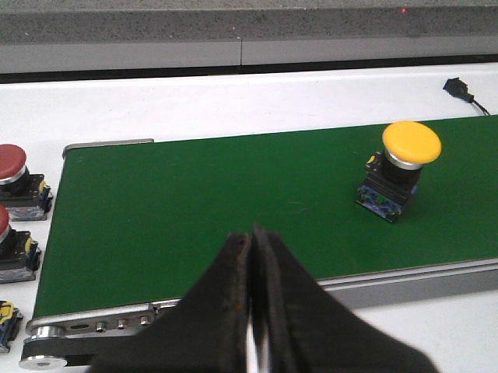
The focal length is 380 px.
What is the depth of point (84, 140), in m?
0.438
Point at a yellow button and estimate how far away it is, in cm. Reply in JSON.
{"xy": [410, 141], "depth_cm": 26.1}
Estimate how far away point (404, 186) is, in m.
0.281
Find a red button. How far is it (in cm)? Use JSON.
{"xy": [12, 155], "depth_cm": 32.6}
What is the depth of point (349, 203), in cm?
31.5
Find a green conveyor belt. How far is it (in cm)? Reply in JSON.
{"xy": [145, 213], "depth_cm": 30.3}
